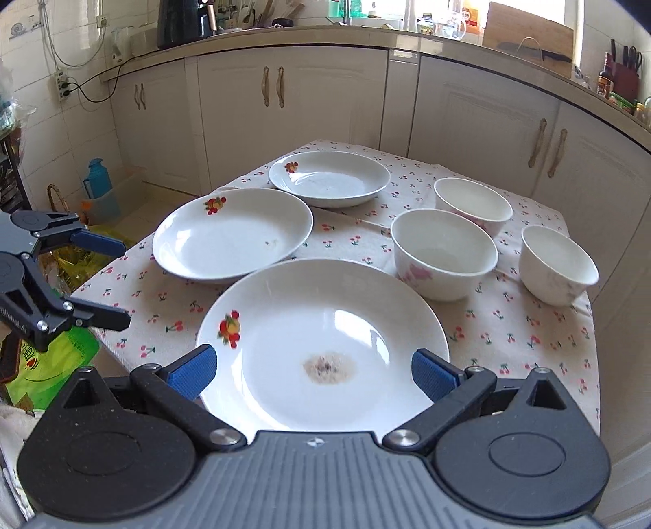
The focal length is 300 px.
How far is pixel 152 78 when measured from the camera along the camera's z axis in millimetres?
1025

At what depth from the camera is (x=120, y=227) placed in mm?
1380

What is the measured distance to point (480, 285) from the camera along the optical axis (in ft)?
0.969

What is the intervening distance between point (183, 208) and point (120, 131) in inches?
64.47

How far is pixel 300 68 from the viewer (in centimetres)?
75.8

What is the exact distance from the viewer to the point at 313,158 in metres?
0.488

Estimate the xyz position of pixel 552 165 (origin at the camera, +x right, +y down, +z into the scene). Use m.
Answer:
(0.614, -0.296, 0.563)

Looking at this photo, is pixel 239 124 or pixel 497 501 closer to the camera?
pixel 497 501

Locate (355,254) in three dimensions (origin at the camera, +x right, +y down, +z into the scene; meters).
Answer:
(0.045, -0.027, 0.330)

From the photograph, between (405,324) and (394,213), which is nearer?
(405,324)

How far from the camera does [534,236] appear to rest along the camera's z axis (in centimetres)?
29.9

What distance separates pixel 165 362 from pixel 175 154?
4.467 feet

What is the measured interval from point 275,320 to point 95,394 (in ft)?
0.639

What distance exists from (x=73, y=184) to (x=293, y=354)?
1.831 metres

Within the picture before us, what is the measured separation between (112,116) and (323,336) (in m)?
1.918

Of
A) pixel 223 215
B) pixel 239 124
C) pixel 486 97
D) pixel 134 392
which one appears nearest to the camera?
pixel 134 392

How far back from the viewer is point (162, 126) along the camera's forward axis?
1187 mm

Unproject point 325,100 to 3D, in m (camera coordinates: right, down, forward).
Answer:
(0.031, -0.534, 0.796)

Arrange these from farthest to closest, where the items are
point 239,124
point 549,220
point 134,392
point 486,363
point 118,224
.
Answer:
point 118,224
point 239,124
point 549,220
point 486,363
point 134,392

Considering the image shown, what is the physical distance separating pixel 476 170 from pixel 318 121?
19.41 inches

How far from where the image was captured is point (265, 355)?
0.229 m

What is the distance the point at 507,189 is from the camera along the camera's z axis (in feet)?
2.248

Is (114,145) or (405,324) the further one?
(114,145)
